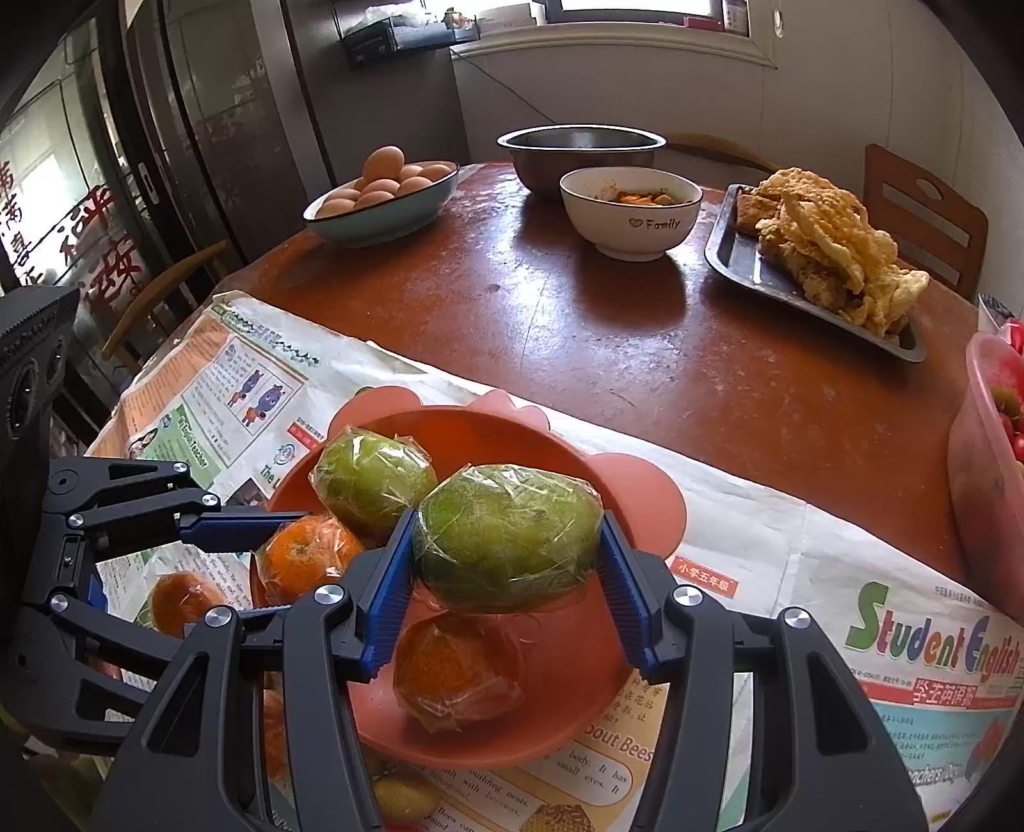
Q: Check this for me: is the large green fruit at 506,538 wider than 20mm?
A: Yes
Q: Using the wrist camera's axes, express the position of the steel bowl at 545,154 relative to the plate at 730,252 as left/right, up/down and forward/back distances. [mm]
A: Left: 161mm, then up: 107mm, then forward: 29mm
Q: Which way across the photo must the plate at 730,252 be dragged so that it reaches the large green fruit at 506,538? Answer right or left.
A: Left
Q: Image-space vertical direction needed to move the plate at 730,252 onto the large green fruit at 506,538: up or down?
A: Down
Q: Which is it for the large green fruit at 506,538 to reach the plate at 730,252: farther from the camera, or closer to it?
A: Farther
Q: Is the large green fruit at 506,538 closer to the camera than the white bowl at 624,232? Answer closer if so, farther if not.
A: Closer
